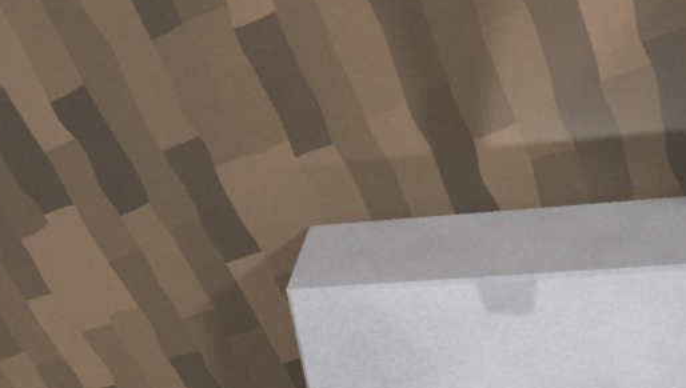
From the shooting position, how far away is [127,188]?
0.158 m

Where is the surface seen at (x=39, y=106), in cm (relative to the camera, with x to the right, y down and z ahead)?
(-6.6, -1.9, 15.2)

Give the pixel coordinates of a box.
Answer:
[630, 331]

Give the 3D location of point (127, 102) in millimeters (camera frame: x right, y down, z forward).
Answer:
(-46, -20, 149)

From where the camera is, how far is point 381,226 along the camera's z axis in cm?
15.0

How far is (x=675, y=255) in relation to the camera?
122 mm

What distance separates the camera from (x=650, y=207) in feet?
0.456

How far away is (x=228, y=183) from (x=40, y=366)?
7.7 cm

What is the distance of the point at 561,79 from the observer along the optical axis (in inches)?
5.32

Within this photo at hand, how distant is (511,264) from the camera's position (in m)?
0.127

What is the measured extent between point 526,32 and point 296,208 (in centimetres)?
6.1

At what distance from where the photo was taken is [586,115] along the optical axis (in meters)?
0.138

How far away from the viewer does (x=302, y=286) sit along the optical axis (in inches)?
5.19
